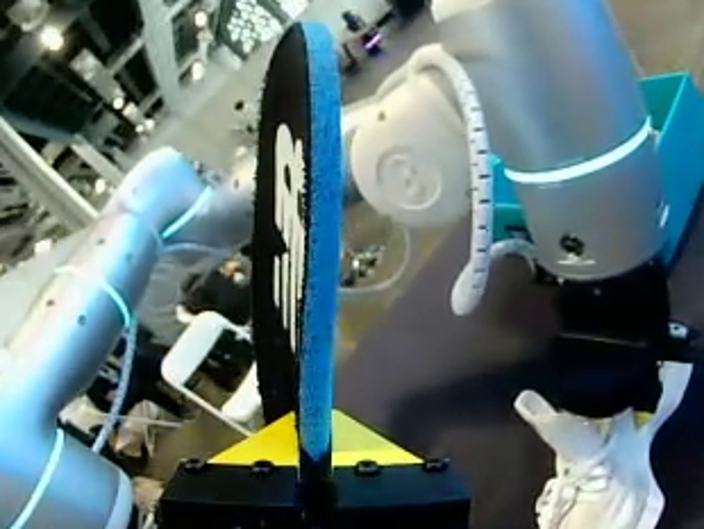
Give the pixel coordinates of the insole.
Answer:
(303, 225)

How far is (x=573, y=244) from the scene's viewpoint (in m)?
0.26

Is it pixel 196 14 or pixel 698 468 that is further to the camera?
pixel 196 14

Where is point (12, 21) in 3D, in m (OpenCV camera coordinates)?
(-4.011, -2.866, 4.082)

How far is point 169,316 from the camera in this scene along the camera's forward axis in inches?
119.74

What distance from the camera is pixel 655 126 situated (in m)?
0.67

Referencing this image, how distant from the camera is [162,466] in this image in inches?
133.35

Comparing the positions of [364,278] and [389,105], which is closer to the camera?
[389,105]

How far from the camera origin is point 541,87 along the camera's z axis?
21.1 centimetres

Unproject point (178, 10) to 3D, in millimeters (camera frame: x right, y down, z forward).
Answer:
(-2640, -3917, 6278)

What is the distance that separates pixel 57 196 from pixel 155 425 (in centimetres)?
337.5

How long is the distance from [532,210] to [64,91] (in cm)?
785.2

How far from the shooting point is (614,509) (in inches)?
12.57

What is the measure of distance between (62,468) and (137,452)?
402.1 cm

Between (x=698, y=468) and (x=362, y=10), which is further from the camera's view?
(x=362, y=10)

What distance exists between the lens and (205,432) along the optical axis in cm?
332.3

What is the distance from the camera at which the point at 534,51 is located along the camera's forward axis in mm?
202

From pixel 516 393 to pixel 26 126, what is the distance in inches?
281.19
